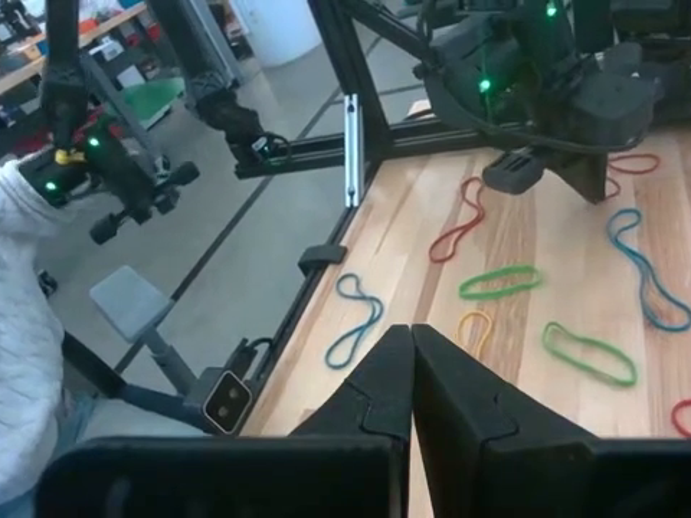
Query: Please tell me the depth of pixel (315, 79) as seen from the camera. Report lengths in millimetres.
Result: 3740 mm
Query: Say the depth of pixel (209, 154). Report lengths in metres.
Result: 3.505 m
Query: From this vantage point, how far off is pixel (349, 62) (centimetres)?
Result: 60.6 cm
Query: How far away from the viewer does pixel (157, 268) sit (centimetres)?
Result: 254.2 cm
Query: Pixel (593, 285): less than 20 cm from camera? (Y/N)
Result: N
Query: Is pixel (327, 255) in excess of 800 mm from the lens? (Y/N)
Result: N
